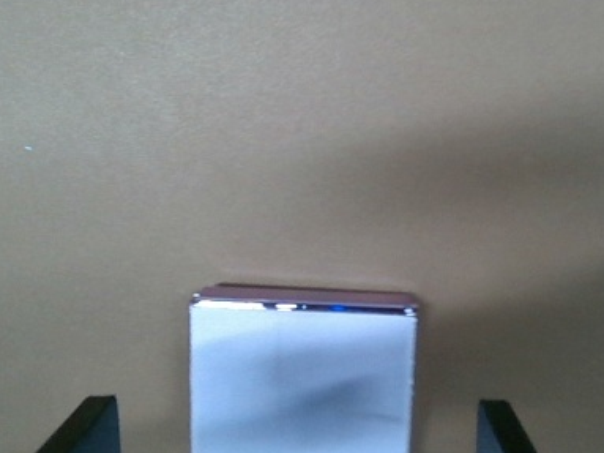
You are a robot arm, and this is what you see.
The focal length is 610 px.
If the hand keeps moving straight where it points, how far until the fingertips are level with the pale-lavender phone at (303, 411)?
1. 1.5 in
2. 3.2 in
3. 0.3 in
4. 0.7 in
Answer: 1
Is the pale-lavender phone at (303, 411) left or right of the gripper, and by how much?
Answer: Left: 0.1 in
